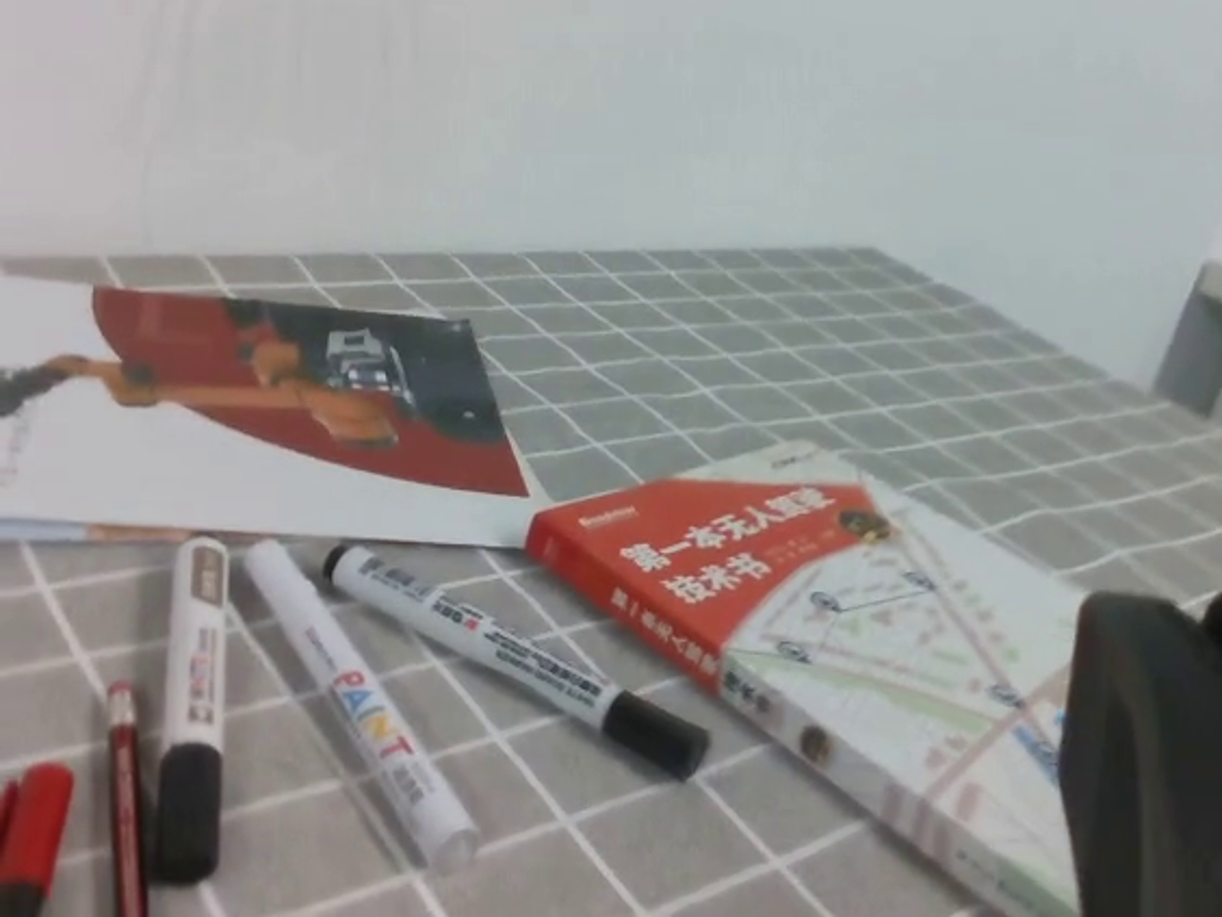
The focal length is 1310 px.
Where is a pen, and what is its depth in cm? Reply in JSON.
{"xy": [622, 716], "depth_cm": 40.5}
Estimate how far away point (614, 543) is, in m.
0.49
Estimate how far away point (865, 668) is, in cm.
45.6
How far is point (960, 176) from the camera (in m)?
1.07
